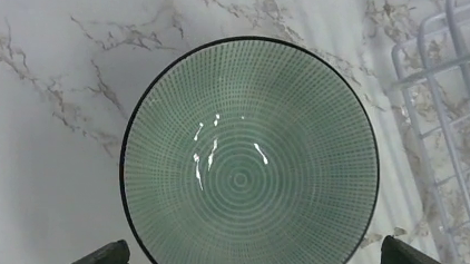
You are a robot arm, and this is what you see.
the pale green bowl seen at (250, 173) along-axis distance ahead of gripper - 2.9 inches.
